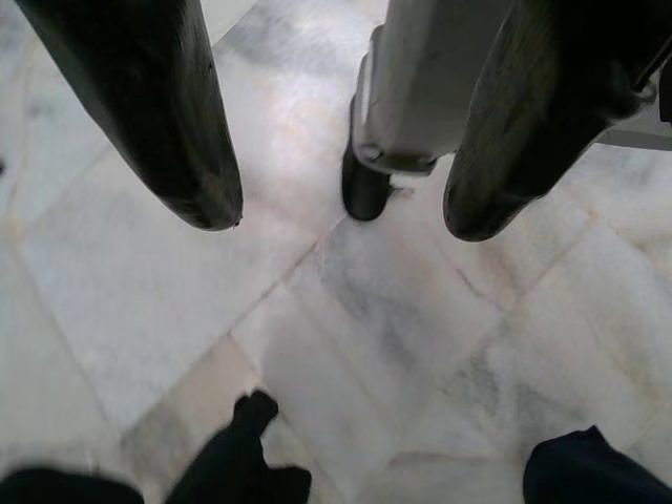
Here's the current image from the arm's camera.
| sensor-to-point (436, 266) distance (inches) | 24 |
| 3D dist point (336, 377) to point (423, 363) (inches) | 5 |
| point (343, 177) depth from viewpoint (inches) | 23 |
| point (630, 444) depth value (inches) | 24 |
| line length point (630, 444) to point (58, 223) (inches) | 36 |
| depth reading for point (423, 363) (inches) | 24 |
